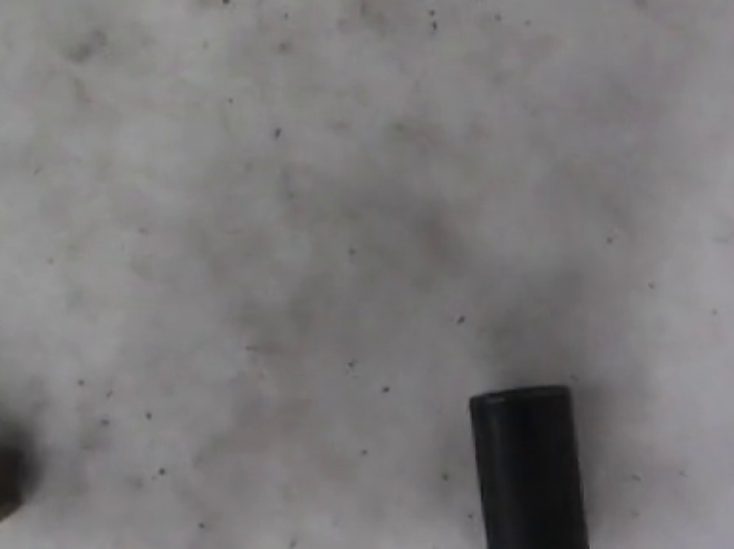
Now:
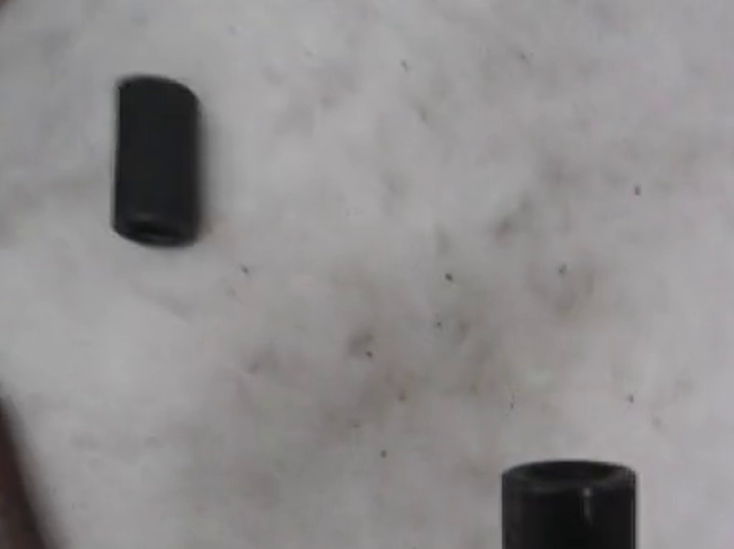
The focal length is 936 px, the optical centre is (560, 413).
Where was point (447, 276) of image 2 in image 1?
out of view
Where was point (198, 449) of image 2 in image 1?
[44, 174]
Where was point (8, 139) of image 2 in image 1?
out of view
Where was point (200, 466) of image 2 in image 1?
[53, 195]
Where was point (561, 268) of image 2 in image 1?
out of view
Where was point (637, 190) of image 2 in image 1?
out of view
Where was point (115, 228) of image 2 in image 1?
out of view
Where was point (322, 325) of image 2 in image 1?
out of view
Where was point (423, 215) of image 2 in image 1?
out of view
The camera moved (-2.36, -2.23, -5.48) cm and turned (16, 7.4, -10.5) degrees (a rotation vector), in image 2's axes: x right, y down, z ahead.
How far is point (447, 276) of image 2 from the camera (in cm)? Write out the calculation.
Same point in image 1: out of view, so can't triangulate
Depth ≈ 23.0 cm
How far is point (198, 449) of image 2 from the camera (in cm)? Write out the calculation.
Same point in image 1: (44, 174)
Lens distortion: small
Without the rotation = (44, 174) rotated by (-16, -7.4, 10.5) degrees = (-65, 328)
Shift in x = -65 - 198 = -263 px
Pixels from centre = -65 - 560 = -625 px
Depth = (focal length * move right - pixels from centre * move ahead) / shift = (936 * (-2.36) - (-625) * (-5.48)) / (-263) = (-2208.96 - 3425) / (-263) = -5633.96 / (-263) = 21.4 cm
